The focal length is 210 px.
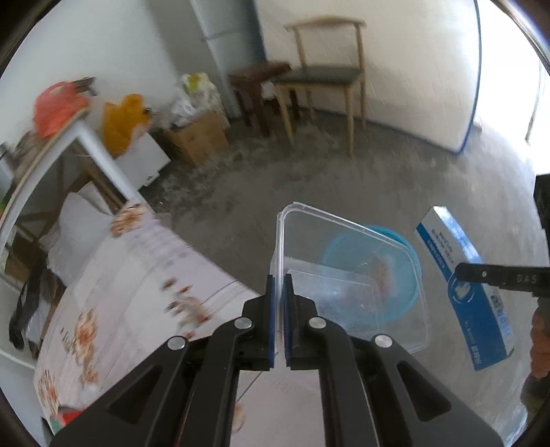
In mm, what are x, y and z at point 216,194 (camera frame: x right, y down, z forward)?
(-300, -189, 1044)

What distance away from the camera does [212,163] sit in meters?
1.24

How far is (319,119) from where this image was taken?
127.0cm

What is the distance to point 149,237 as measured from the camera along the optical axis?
0.30 m

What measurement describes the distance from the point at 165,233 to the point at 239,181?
792 millimetres

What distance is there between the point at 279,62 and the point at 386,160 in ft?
2.79

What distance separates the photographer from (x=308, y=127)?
1233 millimetres

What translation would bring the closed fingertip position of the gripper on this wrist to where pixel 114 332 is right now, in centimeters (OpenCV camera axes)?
(-22.6, 10.7, 8.1)

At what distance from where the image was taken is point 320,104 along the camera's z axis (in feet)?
4.14

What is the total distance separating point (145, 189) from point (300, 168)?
3.534 ft

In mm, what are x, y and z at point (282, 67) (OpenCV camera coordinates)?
(46, -954, 963)

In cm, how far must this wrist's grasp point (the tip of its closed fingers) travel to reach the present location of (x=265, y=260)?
63.9

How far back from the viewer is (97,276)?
27.9 cm

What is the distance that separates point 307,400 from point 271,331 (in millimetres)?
126

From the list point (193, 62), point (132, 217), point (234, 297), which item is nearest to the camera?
point (234, 297)

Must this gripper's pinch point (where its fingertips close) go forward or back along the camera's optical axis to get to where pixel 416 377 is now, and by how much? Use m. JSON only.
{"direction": "back", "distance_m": 0.088}

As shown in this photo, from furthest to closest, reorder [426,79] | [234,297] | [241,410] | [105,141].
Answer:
[105,141], [426,79], [234,297], [241,410]

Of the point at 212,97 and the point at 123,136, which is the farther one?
the point at 212,97

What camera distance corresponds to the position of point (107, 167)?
479 mm

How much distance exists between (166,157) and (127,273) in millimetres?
1275

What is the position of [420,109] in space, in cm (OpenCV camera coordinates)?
(82.7, -69.2, 83.8)

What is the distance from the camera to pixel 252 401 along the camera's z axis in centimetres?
14.4

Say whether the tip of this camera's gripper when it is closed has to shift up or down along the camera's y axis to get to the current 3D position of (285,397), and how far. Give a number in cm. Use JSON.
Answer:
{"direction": "down", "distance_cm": 10.8}

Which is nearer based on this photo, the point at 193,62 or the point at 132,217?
the point at 132,217

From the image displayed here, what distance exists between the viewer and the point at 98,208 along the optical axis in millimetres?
892

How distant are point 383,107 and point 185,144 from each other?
1210mm

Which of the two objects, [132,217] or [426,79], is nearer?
[132,217]
